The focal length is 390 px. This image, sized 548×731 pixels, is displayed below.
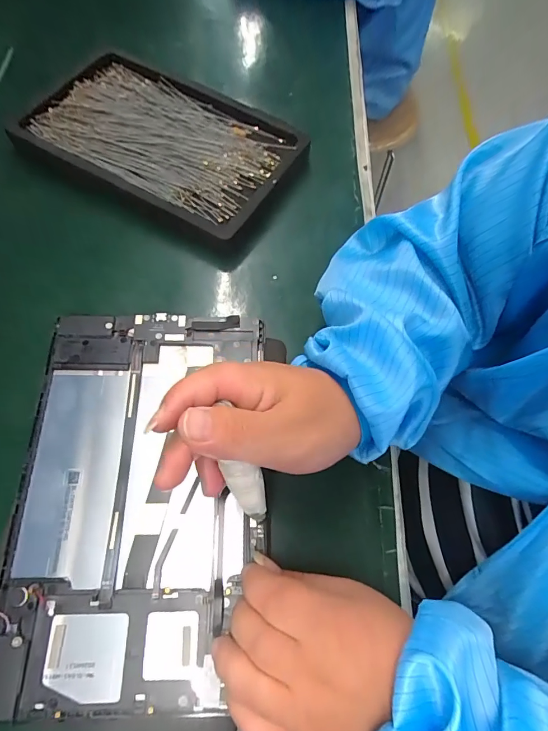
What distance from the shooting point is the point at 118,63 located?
43.0 centimetres

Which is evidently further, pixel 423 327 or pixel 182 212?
pixel 182 212

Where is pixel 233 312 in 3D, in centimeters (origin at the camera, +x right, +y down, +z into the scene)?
(-3.3, -4.2, 33.1)

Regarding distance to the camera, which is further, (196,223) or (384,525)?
(196,223)

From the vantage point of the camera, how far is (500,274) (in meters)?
0.231

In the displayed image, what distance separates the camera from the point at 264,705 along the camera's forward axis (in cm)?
16.7

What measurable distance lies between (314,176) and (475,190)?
0.183m

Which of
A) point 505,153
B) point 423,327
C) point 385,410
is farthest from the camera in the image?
point 505,153

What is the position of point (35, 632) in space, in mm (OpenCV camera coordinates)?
(-130, 146, 205)

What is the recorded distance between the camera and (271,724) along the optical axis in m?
0.166

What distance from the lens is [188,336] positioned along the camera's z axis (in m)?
0.287

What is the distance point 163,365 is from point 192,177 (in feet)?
0.618

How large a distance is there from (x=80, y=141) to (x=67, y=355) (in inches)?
9.12

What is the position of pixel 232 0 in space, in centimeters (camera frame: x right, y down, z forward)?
(-5.5, -48.3, 57.5)

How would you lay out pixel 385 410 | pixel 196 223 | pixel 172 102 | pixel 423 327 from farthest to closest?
pixel 172 102, pixel 196 223, pixel 423 327, pixel 385 410

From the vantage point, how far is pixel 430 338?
224mm

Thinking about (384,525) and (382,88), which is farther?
(382,88)

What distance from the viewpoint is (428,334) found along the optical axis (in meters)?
0.224

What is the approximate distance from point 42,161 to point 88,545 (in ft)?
1.114

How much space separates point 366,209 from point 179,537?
1.086ft

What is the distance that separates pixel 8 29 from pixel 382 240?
0.844 meters

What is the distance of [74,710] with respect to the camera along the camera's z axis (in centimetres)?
19.0

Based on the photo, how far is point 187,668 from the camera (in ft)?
0.652
